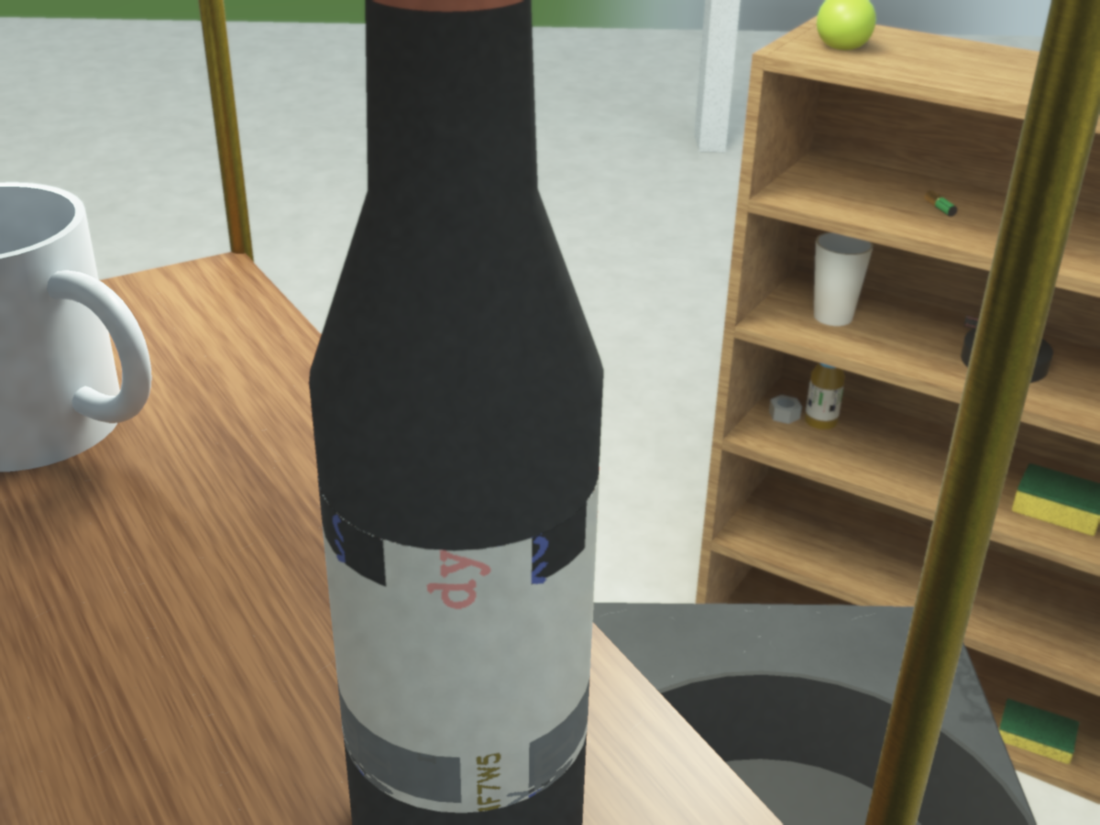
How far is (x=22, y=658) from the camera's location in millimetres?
379

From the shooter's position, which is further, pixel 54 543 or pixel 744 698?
pixel 744 698

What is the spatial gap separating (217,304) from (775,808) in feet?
1.276

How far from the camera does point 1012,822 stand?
2.045 feet

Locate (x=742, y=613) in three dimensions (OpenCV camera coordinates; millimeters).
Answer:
(124, 129, 809)

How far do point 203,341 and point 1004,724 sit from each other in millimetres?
1474

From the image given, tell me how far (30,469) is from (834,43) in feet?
3.912

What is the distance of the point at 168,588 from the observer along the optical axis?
408mm

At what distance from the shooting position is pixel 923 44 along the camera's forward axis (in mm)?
1487

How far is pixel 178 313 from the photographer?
0.567 m

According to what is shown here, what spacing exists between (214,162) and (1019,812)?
10.695ft

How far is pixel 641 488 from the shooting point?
224.1cm

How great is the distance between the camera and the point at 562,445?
0.792 feet

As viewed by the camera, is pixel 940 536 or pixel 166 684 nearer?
pixel 940 536

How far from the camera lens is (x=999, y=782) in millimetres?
637

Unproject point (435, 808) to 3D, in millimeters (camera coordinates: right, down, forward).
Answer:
(-26, 89, 284)

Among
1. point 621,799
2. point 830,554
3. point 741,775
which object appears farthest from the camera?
point 830,554

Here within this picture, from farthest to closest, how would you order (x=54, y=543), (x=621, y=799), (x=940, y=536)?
(x=54, y=543) > (x=621, y=799) > (x=940, y=536)

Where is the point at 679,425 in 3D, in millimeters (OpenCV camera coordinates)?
(249, 26, 2417)

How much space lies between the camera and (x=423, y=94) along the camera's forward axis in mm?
211

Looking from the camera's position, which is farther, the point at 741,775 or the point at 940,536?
the point at 741,775

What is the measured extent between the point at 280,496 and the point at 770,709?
358mm

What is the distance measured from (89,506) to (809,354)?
1.241 m
